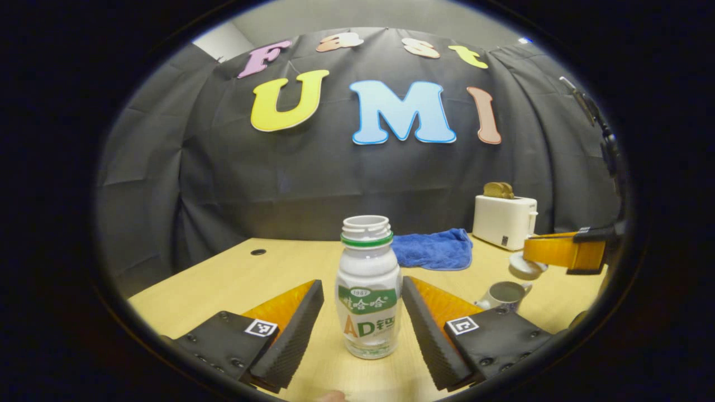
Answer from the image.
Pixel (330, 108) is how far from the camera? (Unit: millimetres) ~559 millimetres
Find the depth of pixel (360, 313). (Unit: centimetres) ~11.7 centimetres
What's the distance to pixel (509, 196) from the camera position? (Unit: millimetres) ~421 millimetres
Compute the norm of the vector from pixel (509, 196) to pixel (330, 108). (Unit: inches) ~28.0 inches
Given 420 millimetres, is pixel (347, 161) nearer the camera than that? no
